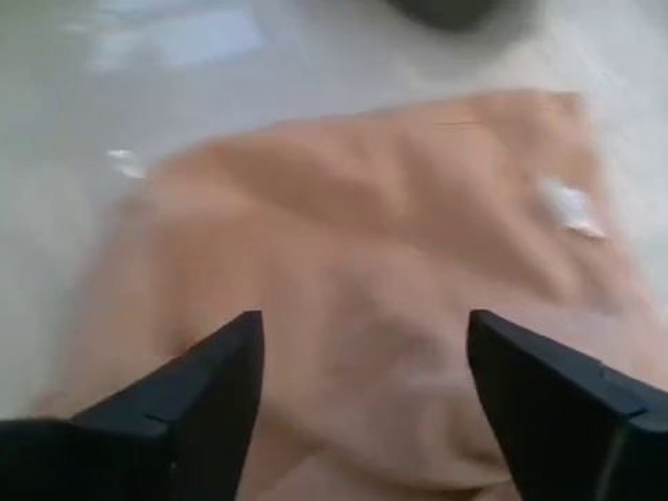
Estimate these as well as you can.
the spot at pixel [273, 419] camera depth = 0.141 m
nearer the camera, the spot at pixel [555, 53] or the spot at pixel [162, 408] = the spot at pixel [162, 408]
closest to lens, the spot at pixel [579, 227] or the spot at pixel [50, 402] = the spot at pixel [50, 402]
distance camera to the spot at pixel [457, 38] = 0.237 m
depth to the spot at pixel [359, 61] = 0.223 m
